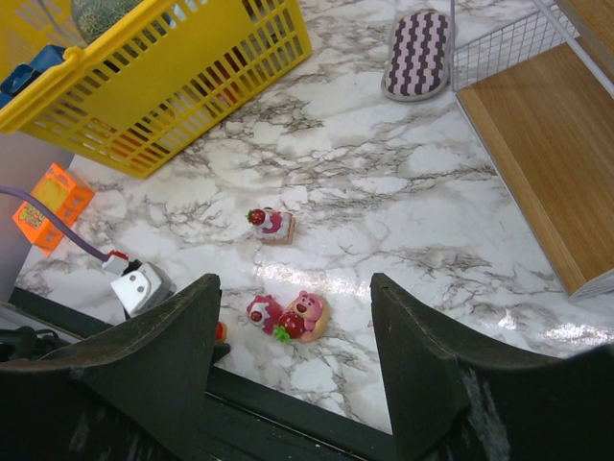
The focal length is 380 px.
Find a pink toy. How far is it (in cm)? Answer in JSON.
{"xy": [265, 312], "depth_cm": 44.9}
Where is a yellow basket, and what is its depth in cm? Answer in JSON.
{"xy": [127, 100], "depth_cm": 52.4}
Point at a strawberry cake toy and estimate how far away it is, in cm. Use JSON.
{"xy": [273, 226], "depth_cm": 49.7}
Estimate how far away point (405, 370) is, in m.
0.095
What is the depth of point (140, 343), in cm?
8.1
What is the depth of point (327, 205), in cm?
52.7
